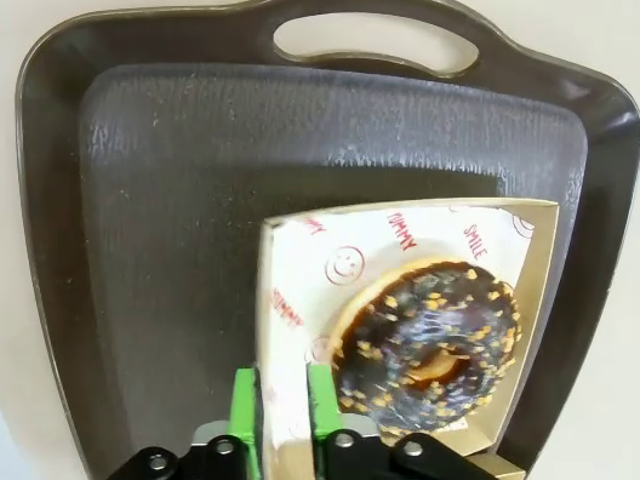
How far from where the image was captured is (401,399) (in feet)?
0.550

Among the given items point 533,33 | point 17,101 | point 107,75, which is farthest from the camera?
point 533,33

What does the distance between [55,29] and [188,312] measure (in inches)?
5.54

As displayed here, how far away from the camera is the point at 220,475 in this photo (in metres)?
0.083

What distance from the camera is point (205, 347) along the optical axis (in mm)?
210

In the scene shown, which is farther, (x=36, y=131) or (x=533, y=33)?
(x=533, y=33)

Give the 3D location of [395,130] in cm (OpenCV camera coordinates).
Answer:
(3.4, -4.9, 18.9)

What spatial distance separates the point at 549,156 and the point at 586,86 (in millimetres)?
42

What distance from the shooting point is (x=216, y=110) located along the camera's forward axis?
176 mm

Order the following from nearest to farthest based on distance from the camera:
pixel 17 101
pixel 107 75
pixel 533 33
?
pixel 17 101 → pixel 107 75 → pixel 533 33

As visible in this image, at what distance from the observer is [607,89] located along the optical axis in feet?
0.569

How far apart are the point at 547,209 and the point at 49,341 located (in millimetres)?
233

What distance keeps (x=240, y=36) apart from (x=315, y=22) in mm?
34

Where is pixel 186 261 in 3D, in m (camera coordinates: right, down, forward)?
(-0.061, 0.010, 0.194)

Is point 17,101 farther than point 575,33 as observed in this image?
No

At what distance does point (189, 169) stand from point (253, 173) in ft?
0.092

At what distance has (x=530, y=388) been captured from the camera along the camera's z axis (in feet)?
0.819

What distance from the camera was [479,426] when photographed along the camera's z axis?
8.26 inches

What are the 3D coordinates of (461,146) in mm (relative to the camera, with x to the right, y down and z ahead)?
(66, -44, 195)

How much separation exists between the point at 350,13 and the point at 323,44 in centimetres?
1.8

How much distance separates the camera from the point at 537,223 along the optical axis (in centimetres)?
17.9

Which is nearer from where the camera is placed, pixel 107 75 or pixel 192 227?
pixel 107 75

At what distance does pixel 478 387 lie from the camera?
176mm
